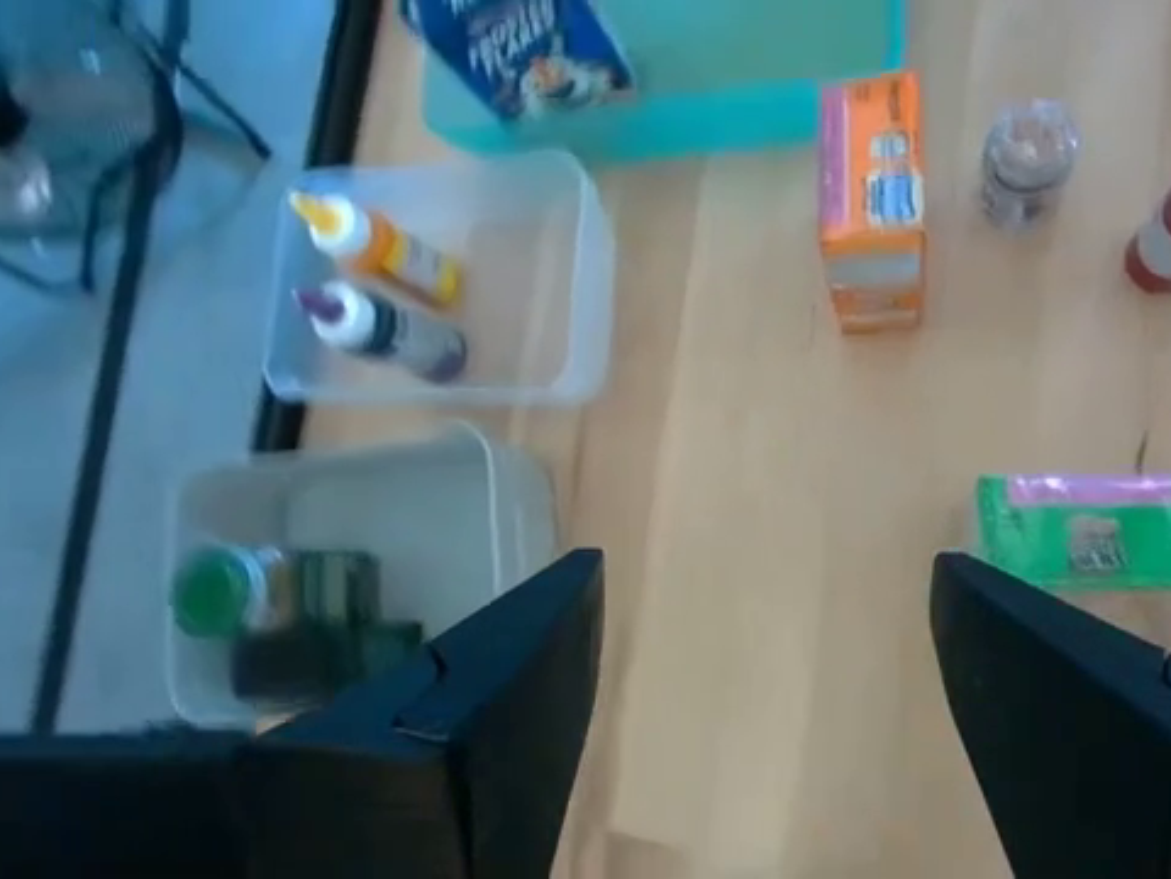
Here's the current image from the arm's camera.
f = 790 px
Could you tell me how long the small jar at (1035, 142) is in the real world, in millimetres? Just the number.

59

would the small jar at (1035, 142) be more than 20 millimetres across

yes

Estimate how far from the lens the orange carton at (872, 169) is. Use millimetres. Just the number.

298

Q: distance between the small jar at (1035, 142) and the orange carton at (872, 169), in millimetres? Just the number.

105

